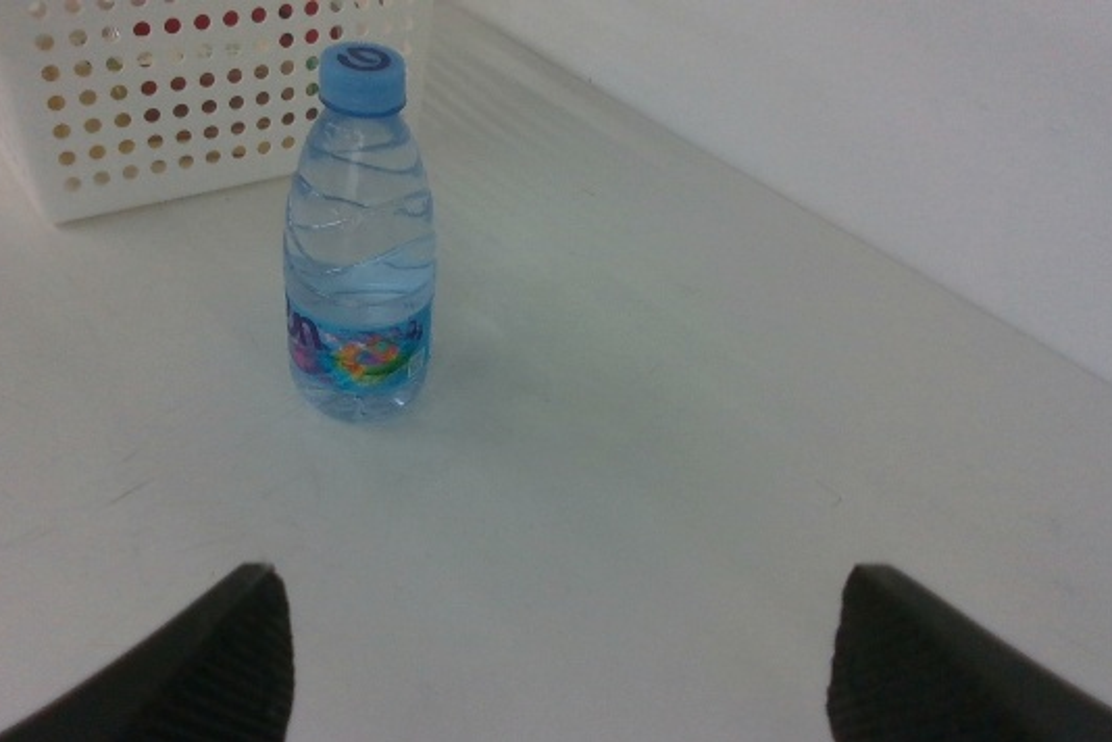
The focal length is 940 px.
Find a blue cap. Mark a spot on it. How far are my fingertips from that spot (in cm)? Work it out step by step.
Where the fingertips would meet: at (570, 626), depth ≈ 11.9 cm
Blue cap: at (363, 69), depth ≈ 33.8 cm
Forward = object depth − fingertip depth = 33.8 − 11.9 = 21.9 cm
Right of the fingertips ≈ -6.2 cm
Down from the fingertips ≈ -14.1 cm
Straight-line distance = √(forward² + right² + down²) = √(21.9² + (-6.2)² + (-14.1)²) = 26.8 cm
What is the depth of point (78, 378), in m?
0.44
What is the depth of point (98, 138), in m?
0.48
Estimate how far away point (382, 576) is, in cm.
38.5
